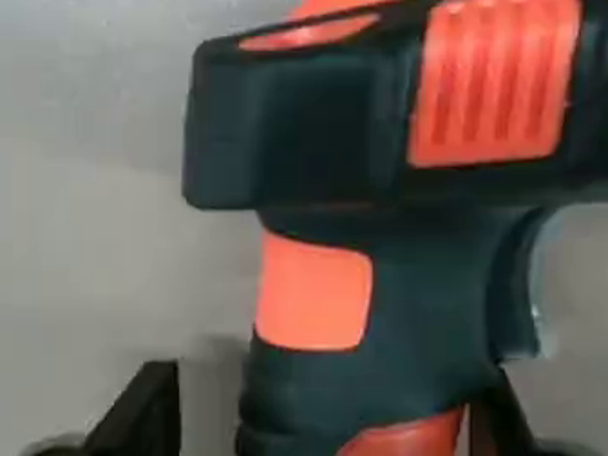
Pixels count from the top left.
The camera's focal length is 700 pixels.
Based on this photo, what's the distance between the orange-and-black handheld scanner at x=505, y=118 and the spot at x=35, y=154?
12.5 cm
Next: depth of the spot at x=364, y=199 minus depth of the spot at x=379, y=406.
-2.2 cm
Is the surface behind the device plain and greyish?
Yes, plain and greyish.
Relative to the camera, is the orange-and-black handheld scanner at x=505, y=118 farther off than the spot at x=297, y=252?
no
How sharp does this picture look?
The picture looks soft and somewhat blurry.
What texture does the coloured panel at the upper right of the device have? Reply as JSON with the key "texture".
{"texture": "ridged"}
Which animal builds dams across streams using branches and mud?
The beaver
